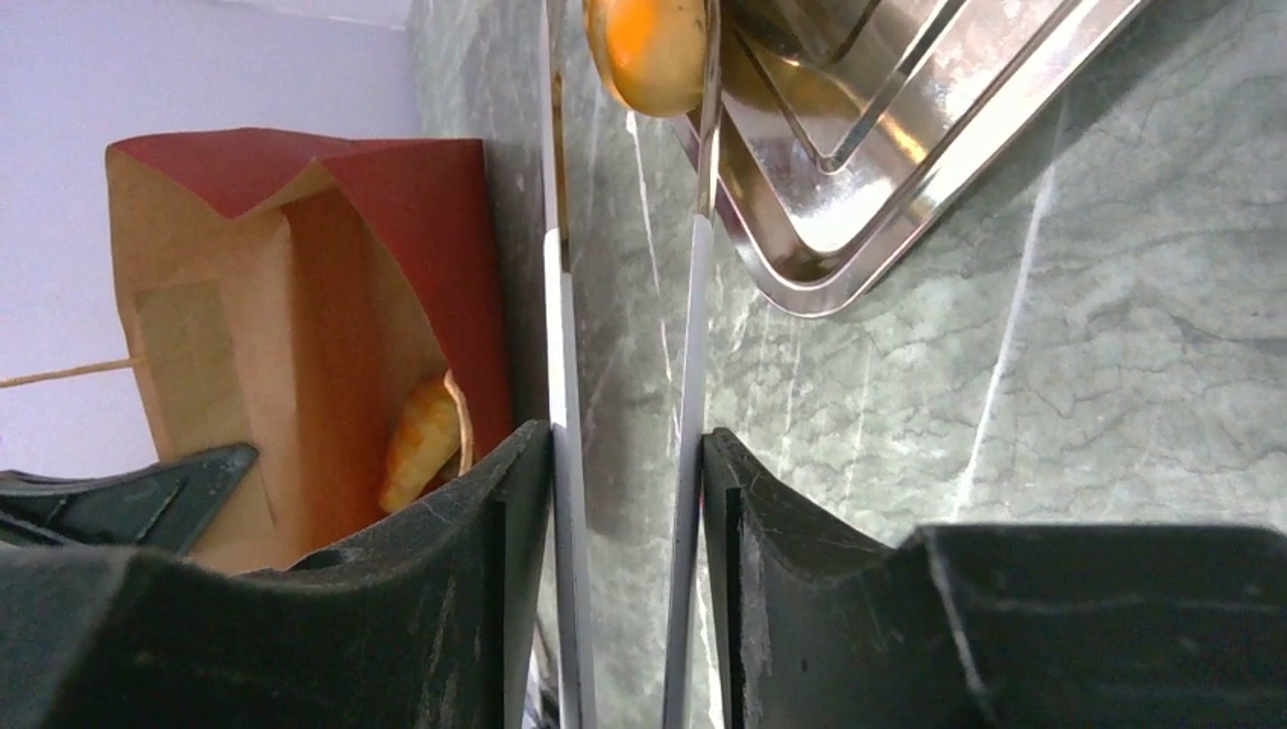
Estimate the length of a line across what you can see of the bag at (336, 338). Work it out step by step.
Real size: about 22.1 cm
Edges: (138, 359), (501, 322)
Size in pixels = sqrt((501 - 138)^2 + (359 - 322)^2) = 365 px
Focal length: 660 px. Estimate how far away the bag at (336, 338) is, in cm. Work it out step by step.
Distance from the camera = focal length * real size / size in pixels = 660 * 22.1 / 365 = 40.0 cm
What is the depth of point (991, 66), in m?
0.16
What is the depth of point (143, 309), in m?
0.34
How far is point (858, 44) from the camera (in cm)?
19.3
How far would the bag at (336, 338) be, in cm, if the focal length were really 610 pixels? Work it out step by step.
Distance from the camera = focal length * real size / size in pixels = 610 * 22.1 / 365 = 36.9 cm
